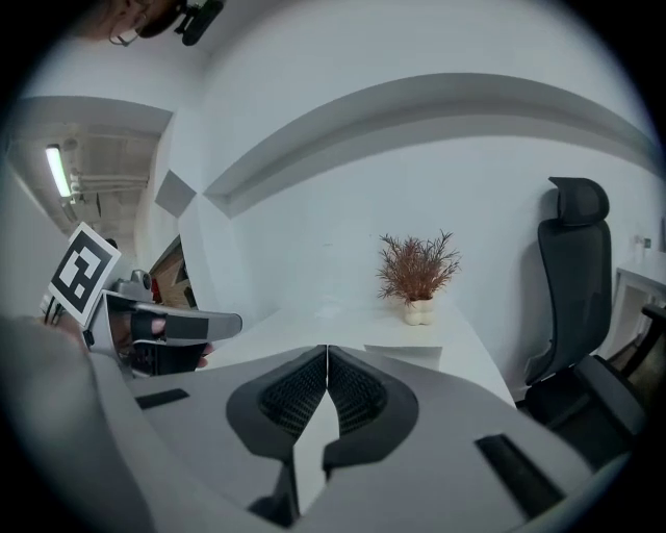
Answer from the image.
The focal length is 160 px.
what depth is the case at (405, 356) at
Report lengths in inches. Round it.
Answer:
Approximately 11 in
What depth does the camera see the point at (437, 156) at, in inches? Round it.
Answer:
Approximately 16 in
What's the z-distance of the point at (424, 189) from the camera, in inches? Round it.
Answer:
Approximately 17 in
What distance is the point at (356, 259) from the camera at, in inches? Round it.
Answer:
Approximately 23 in
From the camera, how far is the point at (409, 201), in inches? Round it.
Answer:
Approximately 18 in
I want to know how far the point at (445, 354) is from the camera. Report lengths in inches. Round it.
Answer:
Approximately 11 in
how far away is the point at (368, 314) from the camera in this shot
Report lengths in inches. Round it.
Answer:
Approximately 21 in
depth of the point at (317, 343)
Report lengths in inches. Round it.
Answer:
Approximately 17 in
